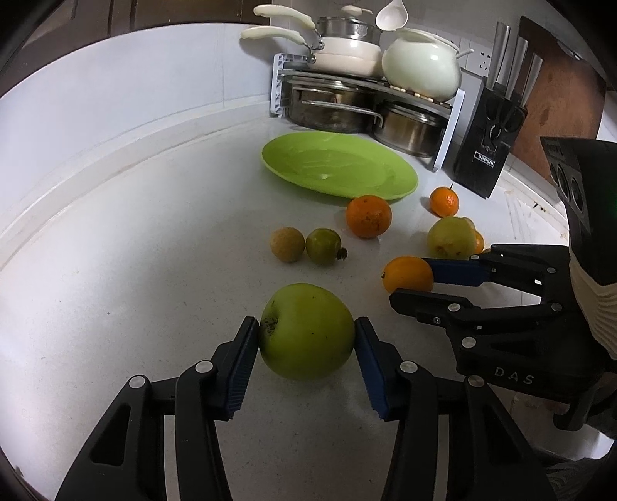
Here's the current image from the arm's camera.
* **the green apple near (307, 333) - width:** 4.4 centimetres.
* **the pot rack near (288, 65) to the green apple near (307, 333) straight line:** 57.3 centimetres.
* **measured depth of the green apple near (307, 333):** 9.6 centimetres.
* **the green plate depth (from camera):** 31.9 centimetres.
